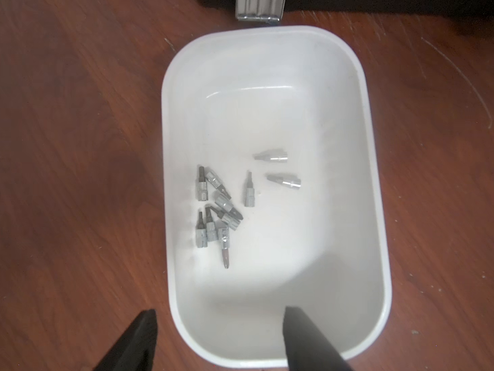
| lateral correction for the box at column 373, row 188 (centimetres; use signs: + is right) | 13 |
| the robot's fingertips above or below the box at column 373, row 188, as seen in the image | below |
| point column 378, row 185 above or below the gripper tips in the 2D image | above |
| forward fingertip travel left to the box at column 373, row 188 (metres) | 0.11 |
